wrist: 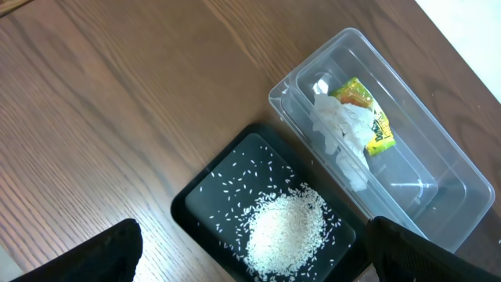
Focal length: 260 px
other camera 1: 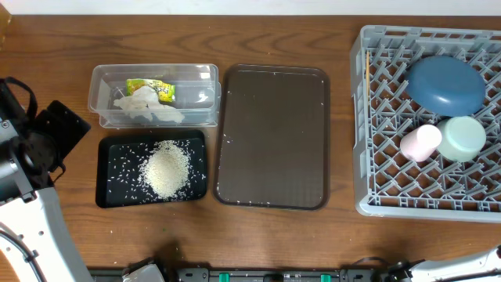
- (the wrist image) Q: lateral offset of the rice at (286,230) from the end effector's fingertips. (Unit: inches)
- About 2.1 in to the right, I think.
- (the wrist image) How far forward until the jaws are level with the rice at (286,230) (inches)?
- Estimated 9.0 in.
